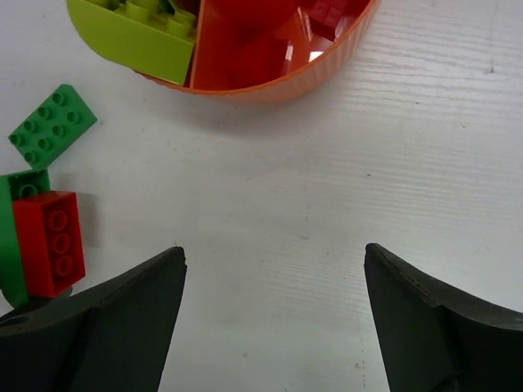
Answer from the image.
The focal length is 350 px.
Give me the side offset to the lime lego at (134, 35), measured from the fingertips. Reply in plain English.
The left-right offset of the lime lego at (134, 35) with respect to the end effector is 5.5 centimeters to the left.

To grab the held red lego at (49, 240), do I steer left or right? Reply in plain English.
In the photo, the held red lego at (49, 240) is found to the left of the gripper.

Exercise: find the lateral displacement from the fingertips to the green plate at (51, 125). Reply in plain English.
The horizontal offset in the image from the tool tip to the green plate at (51, 125) is 16.6 centimeters to the left.

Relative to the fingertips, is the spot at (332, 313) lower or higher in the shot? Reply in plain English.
The spot at (332, 313) is lower in the shot.

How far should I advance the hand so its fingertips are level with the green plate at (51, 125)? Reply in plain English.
The green plate at (51, 125) lies ahead of the gripper tips, along the gripper axis, by 12.9 centimeters.

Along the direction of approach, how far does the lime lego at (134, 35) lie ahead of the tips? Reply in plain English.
Along the tool axis, the lime lego at (134, 35) sits beyond the tool tip by 5.9 centimeters.

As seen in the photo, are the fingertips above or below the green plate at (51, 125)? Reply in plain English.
The fingertips appear below the green plate at (51, 125) in the photo.

